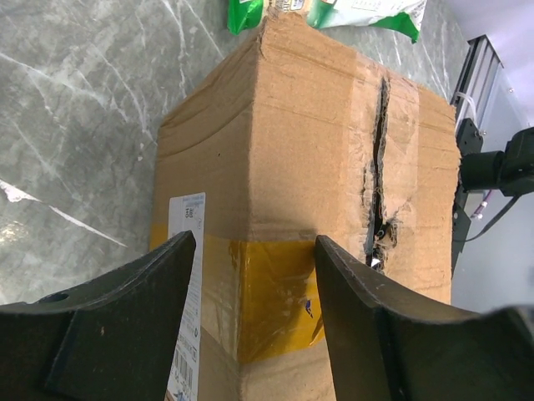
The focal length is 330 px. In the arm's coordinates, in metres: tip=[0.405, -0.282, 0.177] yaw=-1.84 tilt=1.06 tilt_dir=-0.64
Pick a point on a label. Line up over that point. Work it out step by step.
Label: at (186, 209)
Spot straight below the gripper: (252, 241)
Gap right in the picture: about -0.013 m
Gap up in the picture: about 0.016 m
Picture right, in the arm's axes = (cos(yaw), sin(yaw)) = (cos(-1.84), sin(-1.84)) = (-0.266, -0.964)
Picture up, in the arm's axes = (-sin(yaw), cos(yaw)) = (0.964, -0.266)
Move = gap right * picture right + gap up * picture up = -0.013 * (-0.266, -0.964) + 0.016 * (0.964, -0.266) = (0.019, 0.008) m
Target = tip + move = (0.405, -0.282) + (0.019, 0.008) = (0.424, -0.274) m
Length of the move = sqrt(0.019^2 + 0.008^2) = 0.021 m
Lined up before the move (within 0.02 m)? 0.021 >= 0.02, so no
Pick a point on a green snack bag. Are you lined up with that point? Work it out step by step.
Green snack bag: at (401, 16)
Spot straight below the gripper: (252, 241)
Gap right in the picture: about 0.259 m
Gap up in the picture: about 0.259 m
Picture right, in the arm's axes = (cos(yaw), sin(yaw)) = (cos(-1.84), sin(-1.84)) = (-0.266, -0.964)
Picture up, in the arm's axes = (-sin(yaw), cos(yaw)) = (0.964, -0.266)
Move = gap right * picture right + gap up * picture up = 0.259 * (-0.266, -0.964) + 0.259 * (0.964, -0.266) = (0.181, -0.319) m
Target = tip + move = (0.405, -0.282) + (0.181, -0.319) = (0.586, -0.601) m
Length of the move = sqrt(0.181^2 + (-0.319)^2) = 0.367 m
Lined up (within 0.02 m)? 0.367 >= 0.02, so no
